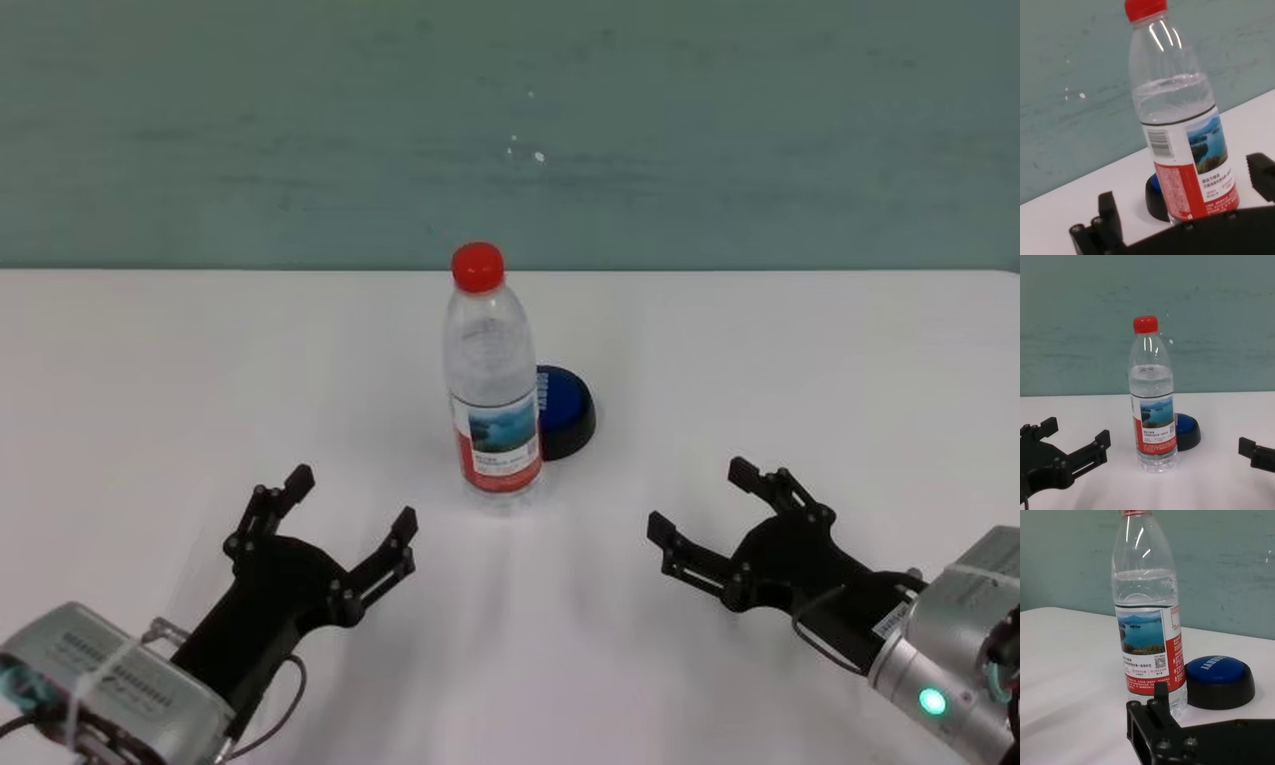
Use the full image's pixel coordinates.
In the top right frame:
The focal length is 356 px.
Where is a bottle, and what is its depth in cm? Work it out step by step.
Location: (1177, 106)
Edge pixels: (1137, 113), (1213, 94)
Size in pixels = √((1213 - 1137)² + (113 - 94)²) = 78 px
Actual size ≈ 6.4 cm
Distance = focal length × actual size / size in pixels = 356 × 6.4 / 78 = 29.2 cm
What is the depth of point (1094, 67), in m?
0.57
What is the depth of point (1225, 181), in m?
0.29
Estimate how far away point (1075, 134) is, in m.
0.57
